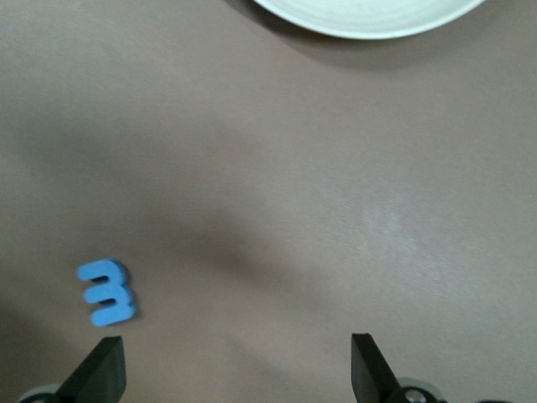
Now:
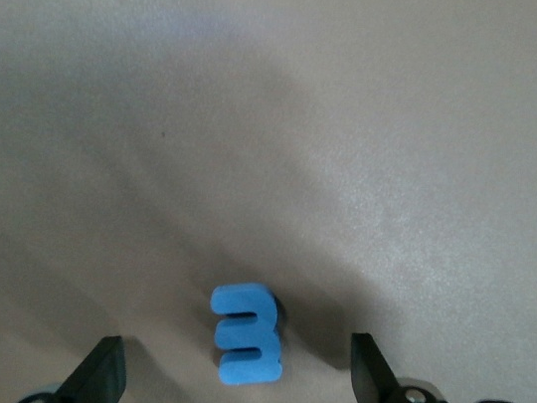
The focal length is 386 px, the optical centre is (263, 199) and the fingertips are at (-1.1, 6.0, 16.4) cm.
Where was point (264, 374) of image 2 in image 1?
[120, 315]
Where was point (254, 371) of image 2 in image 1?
[113, 314]
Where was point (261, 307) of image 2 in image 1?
[112, 272]
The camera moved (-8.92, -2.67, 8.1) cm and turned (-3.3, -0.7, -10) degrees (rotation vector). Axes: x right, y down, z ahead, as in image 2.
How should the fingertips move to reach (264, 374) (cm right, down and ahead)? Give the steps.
Same point in image 1: (120, 315)
Lens distortion: small
Corrected for the turn = (120, 315) rotated by (3.3, 0.7, 10) degrees = (112, 265)
Disparity in x = 112 − 264 = -152 px
Pixels from centre = 112 − 263 = -151 px
Depth = (focal length × move right − pixels from centre × move ahead) / disparity = (386 × (-8.92) − (-151) × 8.1) / (-152) = (-3443.12 − (-1223.1)) / (-152) = -2220.02 / (-152) = 14.6 cm
Right of the camera = (x − centre x) × depth / focal length = (264 − 263) × 14.6 / 386 = 0.0 cm
Down from the camera = (y − centre y) × depth / focal length = (374 − 199) × 14.6 / 386 = 6.6 cm
From the fingertips = (right, down, depth) − fingertips = (0.0, 6.6, 14.6) − (-1.1, 6.0, 16.4) = (1.1, 0.6, -1.8) cm
Between the fingers? yes
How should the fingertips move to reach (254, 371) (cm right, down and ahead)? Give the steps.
Same point in image 1: (113, 314)
Lens distortion: small
Corrected for the turn = (113, 314) rotated by (3.3, 0.7, 10) degrees = (105, 263)
Disparity in x = 105 − 254 = -149 px
Pixels from centre = 105 − 263 = -158 px
Depth = (focal length × move right − pixels from centre × move ahead) / disparity = (386 × (-8.92) − (-158) × 8.1) / (-149) = (-3443.12 − (-1279.8)) / (-149) = -2163.32 / (-149) = 14.5 cm
Right of the camera = (x − centre x) × depth / focal length = (254 − 263) × 14.5 / 386 = -0.3 cm
Down from the camera = (y − centre y) × depth / focal length = (371 − 199) × 14.5 / 386 = 6.5 cm
From the fingertips = (right, down, depth) − fingertips = (-0.3, 6.5, 14.5) − (-1.1, 6.0, 16.4) = (0.8, 0.5, -1.9) cm
Between the fingers? yes
